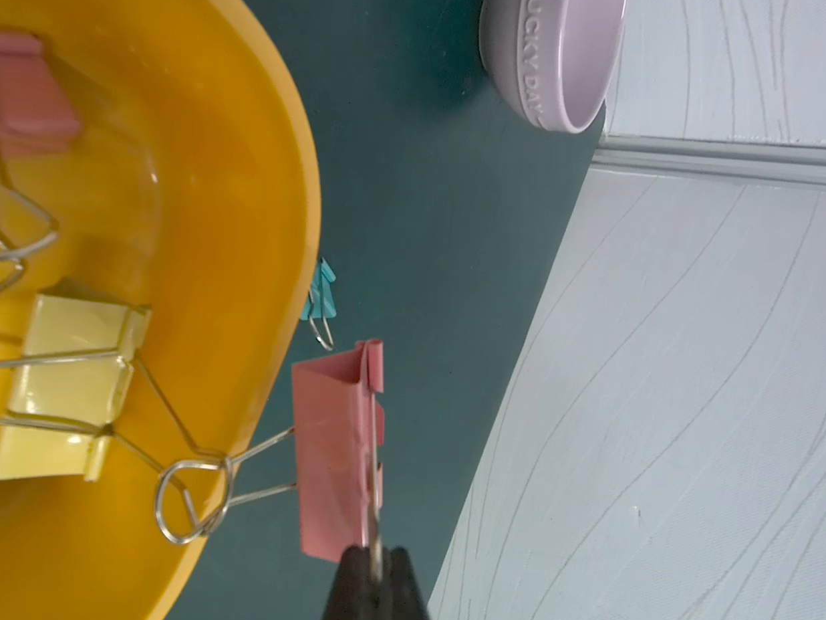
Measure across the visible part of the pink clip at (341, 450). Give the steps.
Real size ~ 1.9 cm
Edges: (295, 451), (376, 450)
Apparent size = sqrt((376 - 295)**2 + (451 - 450)**2) = 81 px
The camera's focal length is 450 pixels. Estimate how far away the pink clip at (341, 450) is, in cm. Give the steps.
Distance from the camera = focal length * real size / apparent size = 450 * 1.9 / 81 = 10.6 cm
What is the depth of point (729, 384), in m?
0.478
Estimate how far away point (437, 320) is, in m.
0.348
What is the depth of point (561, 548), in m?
0.493
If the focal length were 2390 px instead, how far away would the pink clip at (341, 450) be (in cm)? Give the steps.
Distance from the camera = focal length * real size / apparent size = 2390 * 1.9 / 81 = 56.1 cm
